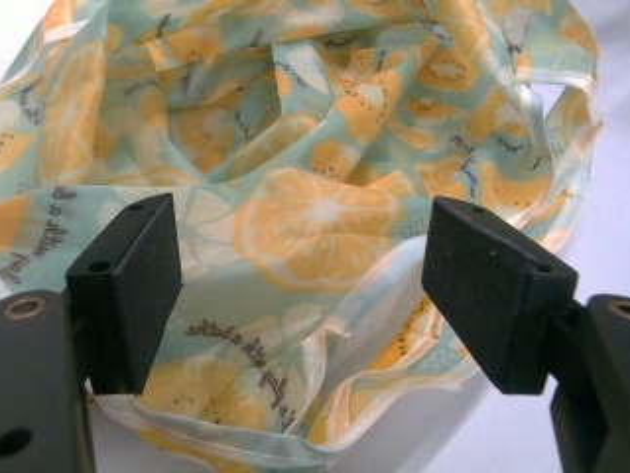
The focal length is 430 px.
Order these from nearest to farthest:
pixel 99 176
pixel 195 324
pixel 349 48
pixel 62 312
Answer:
pixel 62 312 < pixel 195 324 < pixel 99 176 < pixel 349 48

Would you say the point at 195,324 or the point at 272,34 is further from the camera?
the point at 272,34

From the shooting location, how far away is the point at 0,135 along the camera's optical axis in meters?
0.173

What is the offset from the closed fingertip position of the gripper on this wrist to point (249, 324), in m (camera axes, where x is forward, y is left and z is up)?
(0.030, 0.016, -0.033)

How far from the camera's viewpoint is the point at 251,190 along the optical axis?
15.4 cm

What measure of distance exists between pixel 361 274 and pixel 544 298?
7.5cm

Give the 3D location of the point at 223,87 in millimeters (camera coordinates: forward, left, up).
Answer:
(236, 52, 83)

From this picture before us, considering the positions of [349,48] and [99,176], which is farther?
[349,48]

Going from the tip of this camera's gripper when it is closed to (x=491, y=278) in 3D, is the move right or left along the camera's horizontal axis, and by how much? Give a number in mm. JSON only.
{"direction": "right", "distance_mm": 40}

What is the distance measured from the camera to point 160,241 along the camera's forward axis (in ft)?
0.305

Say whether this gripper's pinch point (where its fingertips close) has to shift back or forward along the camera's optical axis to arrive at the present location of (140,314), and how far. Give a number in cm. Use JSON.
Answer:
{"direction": "back", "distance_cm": 2.7}

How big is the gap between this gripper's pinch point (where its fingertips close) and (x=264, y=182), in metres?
0.053

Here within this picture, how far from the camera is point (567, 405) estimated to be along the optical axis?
0.074 m

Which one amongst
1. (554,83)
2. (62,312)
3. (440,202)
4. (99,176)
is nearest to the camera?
(62,312)

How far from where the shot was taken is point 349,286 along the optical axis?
0.147 metres

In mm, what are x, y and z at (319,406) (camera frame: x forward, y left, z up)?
(139, -1, -55)

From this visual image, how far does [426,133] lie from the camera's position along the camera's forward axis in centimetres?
23.6

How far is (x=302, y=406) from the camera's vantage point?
0.423 feet

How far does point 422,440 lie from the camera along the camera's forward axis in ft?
0.526

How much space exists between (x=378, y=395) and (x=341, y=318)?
2.6 centimetres

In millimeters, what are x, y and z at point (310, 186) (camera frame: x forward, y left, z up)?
(158, 2, 18)

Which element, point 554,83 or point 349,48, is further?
point 349,48

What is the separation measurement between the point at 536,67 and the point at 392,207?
0.115m

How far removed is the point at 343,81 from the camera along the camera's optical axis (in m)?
0.223

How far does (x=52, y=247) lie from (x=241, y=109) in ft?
0.463

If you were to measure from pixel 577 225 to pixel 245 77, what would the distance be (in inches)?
7.37

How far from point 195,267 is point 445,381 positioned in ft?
0.297
